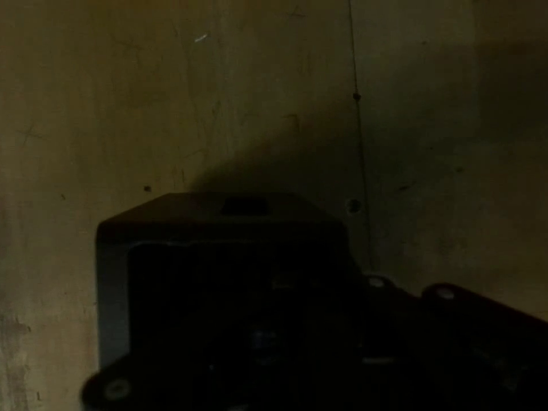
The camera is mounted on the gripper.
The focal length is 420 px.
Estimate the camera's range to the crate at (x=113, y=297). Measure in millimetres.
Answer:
128 mm
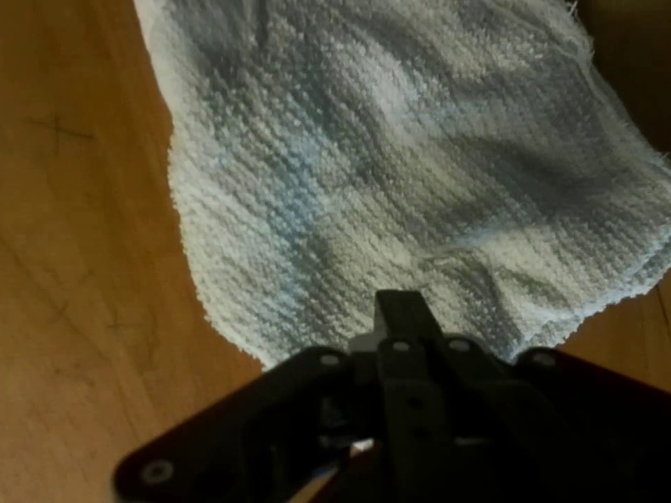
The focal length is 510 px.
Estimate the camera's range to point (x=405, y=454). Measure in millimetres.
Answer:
83 mm
